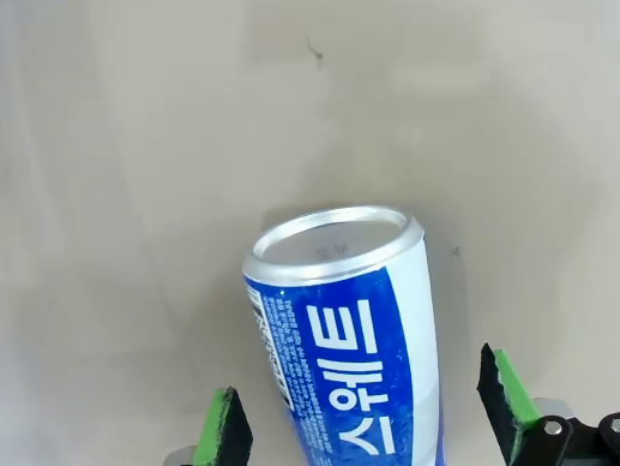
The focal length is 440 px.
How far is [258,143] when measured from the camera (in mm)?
138

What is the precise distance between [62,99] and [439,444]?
177 mm

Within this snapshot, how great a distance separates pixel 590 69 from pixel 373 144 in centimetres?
8.4

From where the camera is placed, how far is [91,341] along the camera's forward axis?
0.164m

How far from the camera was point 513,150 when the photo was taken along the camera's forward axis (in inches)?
5.28

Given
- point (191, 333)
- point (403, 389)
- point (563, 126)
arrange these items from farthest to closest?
point (191, 333) → point (563, 126) → point (403, 389)

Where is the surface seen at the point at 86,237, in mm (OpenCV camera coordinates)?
(-84, 1, 150)

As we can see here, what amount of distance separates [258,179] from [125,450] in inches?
5.88

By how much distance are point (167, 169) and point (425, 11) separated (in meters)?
0.099

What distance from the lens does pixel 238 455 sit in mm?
113

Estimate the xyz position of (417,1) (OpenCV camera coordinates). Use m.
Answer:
(0.033, -0.074, 0.122)

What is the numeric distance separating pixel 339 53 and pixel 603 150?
10.0cm

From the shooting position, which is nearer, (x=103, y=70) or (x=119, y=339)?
(x=103, y=70)

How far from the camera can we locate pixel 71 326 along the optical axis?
16.2 cm

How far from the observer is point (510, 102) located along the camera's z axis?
129 mm

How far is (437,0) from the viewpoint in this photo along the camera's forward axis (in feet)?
0.398

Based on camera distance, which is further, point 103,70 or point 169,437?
point 169,437

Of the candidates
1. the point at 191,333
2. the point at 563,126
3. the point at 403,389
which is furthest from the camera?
the point at 191,333

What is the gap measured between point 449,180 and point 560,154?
4.3cm

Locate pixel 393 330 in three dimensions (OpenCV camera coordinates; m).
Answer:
(0.020, 0.024, 0.103)

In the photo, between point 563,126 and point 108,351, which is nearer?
point 563,126

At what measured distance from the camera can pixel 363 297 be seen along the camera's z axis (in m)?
0.100

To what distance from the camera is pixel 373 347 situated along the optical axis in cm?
10.3
